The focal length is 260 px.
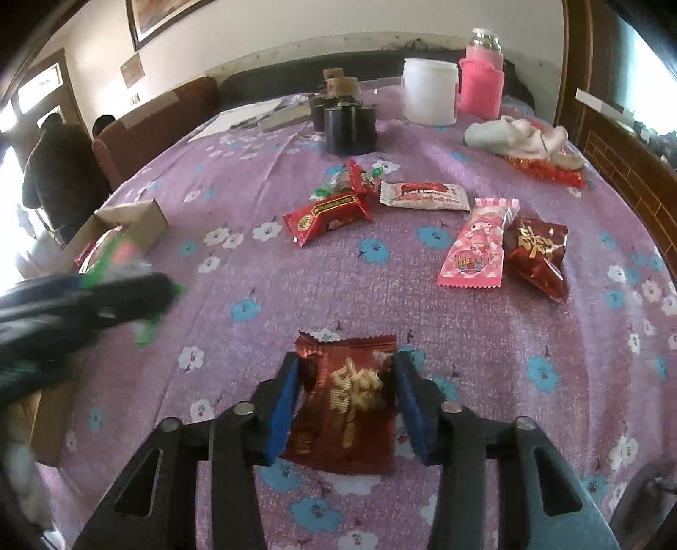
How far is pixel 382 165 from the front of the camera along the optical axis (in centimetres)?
23.9

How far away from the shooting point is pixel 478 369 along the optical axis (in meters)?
0.118

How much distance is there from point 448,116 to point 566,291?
309 millimetres

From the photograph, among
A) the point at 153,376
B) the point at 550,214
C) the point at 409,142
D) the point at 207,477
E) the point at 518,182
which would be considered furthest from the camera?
the point at 409,142

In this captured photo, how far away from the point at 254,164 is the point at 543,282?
317 mm

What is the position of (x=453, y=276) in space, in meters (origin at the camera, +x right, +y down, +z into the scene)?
(0.065, -0.008, 0.147)

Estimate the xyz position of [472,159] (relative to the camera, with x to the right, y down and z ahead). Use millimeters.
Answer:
(130, -134, 220)

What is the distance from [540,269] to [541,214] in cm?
9.0

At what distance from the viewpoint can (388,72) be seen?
98.2cm

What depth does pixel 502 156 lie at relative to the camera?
0.232 meters

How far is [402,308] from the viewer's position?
145 millimetres

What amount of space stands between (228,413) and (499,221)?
185 mm

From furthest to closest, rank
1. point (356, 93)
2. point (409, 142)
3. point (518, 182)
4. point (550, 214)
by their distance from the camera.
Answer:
point (409, 142) → point (356, 93) → point (518, 182) → point (550, 214)

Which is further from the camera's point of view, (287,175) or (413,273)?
(287,175)

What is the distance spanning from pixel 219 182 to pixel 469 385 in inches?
12.45

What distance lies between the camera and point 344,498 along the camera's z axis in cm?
8.9

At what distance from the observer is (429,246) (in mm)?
171

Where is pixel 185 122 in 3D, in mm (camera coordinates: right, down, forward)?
(-982, -1027, 1120)

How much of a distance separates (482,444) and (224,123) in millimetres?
670

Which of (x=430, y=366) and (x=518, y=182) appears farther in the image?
(x=518, y=182)

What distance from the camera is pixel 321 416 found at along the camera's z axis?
9.5 cm

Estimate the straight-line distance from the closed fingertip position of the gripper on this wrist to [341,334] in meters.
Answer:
0.017

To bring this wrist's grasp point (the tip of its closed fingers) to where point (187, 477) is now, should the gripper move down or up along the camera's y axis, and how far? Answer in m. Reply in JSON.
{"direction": "down", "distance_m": 0.018}

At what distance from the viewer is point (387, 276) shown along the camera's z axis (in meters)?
0.160

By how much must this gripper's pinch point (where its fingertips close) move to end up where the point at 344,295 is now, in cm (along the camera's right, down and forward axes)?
(-0.2, -3.4, 2.5)

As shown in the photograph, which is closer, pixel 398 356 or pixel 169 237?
pixel 398 356

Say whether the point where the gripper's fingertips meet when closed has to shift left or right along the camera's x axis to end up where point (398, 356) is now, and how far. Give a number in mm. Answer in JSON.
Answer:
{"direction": "right", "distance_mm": 22}
